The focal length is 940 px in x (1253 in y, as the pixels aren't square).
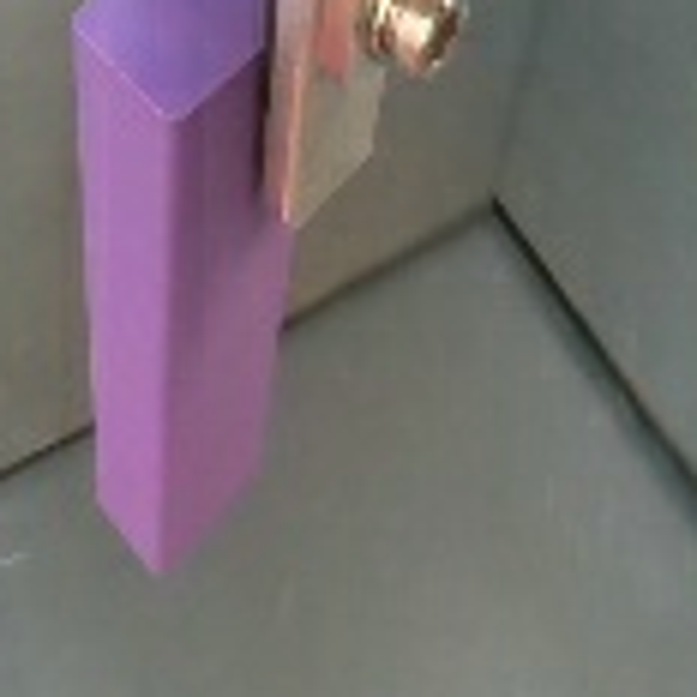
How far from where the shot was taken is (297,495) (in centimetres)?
41.4

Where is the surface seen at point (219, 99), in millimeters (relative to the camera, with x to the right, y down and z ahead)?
(-18, -26, 129)

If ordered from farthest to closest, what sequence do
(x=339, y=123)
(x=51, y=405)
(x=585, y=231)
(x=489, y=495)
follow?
1. (x=585, y=231)
2. (x=489, y=495)
3. (x=51, y=405)
4. (x=339, y=123)

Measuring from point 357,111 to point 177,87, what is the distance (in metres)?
0.030

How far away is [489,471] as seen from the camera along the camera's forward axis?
1.415 feet

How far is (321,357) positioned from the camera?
44.7cm

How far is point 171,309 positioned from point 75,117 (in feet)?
0.862

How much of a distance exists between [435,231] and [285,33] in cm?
36.5

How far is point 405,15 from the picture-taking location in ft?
0.388

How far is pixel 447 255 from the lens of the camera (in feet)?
1.588

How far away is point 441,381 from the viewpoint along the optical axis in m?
0.450

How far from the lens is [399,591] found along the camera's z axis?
40.0 centimetres

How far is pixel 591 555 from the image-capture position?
41.9 cm

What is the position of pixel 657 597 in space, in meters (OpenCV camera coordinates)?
(0.124, 0.076, 0.415)

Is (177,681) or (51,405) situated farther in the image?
(51,405)

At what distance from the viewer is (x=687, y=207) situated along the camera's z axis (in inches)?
17.50

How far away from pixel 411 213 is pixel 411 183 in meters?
0.011

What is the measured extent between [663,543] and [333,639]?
14.6 cm

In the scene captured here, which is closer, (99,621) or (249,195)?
(249,195)

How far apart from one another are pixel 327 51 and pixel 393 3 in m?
0.010

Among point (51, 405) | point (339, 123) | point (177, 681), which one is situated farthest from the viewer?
point (51, 405)

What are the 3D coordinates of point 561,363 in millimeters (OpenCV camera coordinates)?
(98, 5, 463)
